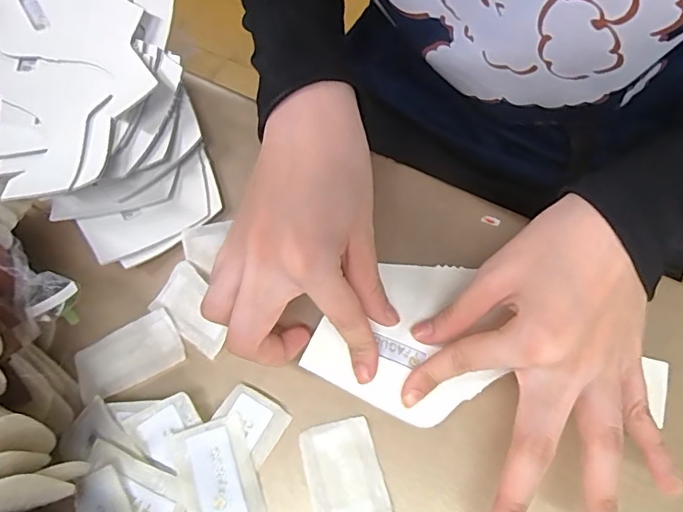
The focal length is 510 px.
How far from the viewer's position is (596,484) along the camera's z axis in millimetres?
207

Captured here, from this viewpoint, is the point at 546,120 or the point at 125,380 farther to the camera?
the point at 546,120

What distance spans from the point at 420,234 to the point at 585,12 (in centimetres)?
14.5

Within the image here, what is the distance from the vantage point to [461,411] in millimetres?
262

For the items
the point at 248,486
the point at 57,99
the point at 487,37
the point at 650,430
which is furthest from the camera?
the point at 57,99

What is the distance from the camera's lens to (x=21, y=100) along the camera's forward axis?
34.0cm

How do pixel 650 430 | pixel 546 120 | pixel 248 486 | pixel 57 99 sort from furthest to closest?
pixel 57 99 → pixel 546 120 → pixel 248 486 → pixel 650 430

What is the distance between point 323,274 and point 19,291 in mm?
158

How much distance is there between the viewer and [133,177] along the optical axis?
31.8 cm

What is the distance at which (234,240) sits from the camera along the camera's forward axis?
259 millimetres

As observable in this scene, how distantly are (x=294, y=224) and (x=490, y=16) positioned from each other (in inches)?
6.20

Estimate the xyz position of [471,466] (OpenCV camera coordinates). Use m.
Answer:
(0.066, 0.106, 0.251)

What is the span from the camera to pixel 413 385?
0.259 m

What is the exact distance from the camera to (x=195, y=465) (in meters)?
0.250

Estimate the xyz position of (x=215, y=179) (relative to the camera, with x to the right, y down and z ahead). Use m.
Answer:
(-0.081, -0.049, 0.333)

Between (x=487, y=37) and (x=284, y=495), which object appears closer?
(x=284, y=495)

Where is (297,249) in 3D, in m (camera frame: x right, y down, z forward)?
(-0.020, -0.003, 0.230)

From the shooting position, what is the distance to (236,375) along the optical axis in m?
0.278

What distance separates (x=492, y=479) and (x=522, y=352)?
0.240ft

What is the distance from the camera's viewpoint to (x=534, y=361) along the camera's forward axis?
0.736ft

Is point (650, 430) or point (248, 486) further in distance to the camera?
point (248, 486)

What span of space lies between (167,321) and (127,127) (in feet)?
0.423

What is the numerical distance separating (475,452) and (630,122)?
0.212m
